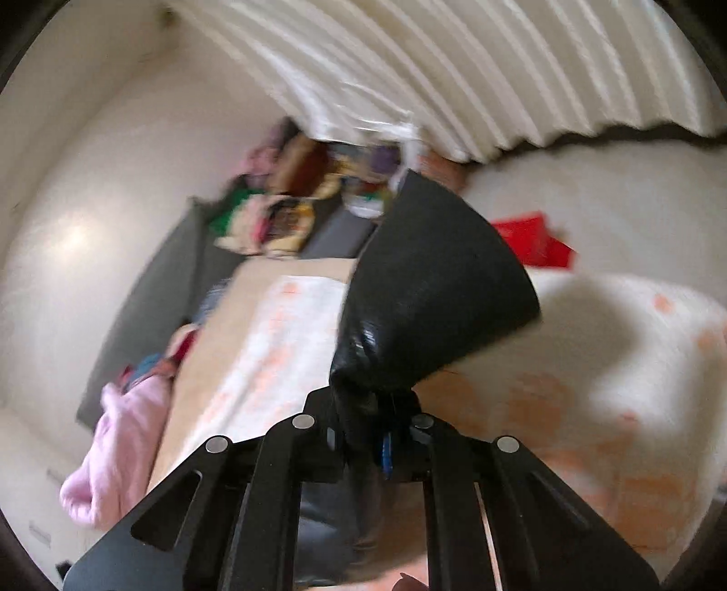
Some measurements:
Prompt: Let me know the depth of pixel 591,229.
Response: The depth is 0.59m.

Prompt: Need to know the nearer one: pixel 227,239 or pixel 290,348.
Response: Pixel 290,348.

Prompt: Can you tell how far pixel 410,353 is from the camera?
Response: That's 0.08m.

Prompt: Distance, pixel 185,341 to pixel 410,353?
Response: About 1.78m apart.

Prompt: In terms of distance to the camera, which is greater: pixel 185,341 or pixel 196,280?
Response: Pixel 196,280 is further away.

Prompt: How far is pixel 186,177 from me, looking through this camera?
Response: About 1.69m from the camera.

